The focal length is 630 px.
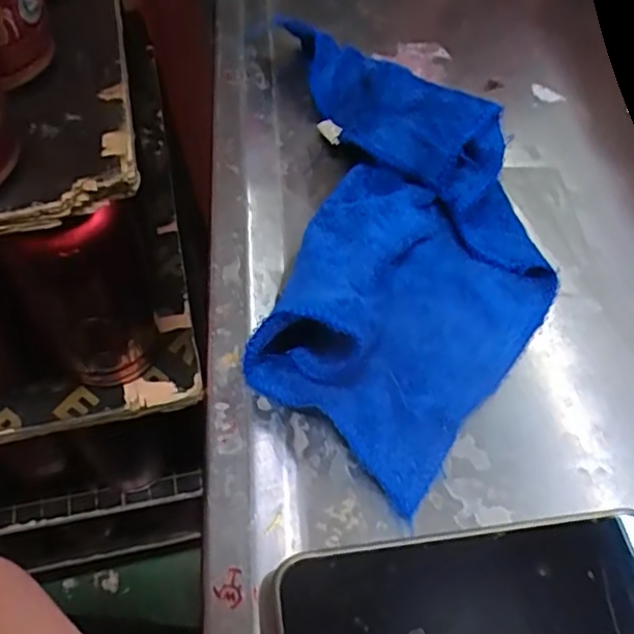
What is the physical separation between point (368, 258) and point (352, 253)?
1.0cm

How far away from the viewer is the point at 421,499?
0.27m

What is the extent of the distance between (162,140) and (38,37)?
28.1 cm

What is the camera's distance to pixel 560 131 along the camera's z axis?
42.8 cm

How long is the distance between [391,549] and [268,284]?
143 mm

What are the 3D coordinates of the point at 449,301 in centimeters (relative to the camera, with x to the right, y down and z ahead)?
(6.8, -0.8, 32.4)

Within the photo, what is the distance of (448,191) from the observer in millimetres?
354

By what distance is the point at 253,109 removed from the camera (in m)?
0.40

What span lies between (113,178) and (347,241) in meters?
0.12

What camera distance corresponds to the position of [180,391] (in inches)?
18.67

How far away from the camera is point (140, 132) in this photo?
2.021 feet

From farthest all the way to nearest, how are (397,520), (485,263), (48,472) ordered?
(48,472)
(485,263)
(397,520)

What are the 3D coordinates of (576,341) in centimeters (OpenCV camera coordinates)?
(13.2, 1.2, 32.1)

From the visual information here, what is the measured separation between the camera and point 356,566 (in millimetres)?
240

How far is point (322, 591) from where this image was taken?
9.19 inches

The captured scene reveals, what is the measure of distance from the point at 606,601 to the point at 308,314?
0.16 metres

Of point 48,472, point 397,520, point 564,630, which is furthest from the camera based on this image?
point 48,472

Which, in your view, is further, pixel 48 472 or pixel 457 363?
pixel 48 472

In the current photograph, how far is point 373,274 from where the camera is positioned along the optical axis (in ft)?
1.01

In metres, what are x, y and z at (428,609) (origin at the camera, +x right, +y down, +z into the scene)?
(0.041, 0.107, 0.232)

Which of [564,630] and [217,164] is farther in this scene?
[217,164]

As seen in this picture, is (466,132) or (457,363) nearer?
(457,363)

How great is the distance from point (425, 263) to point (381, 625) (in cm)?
18.0
